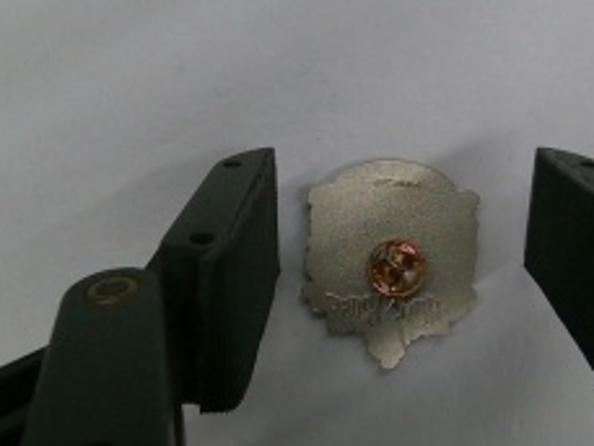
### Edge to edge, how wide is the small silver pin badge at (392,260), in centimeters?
3 centimeters

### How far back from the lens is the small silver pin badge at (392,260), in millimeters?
112 millimeters

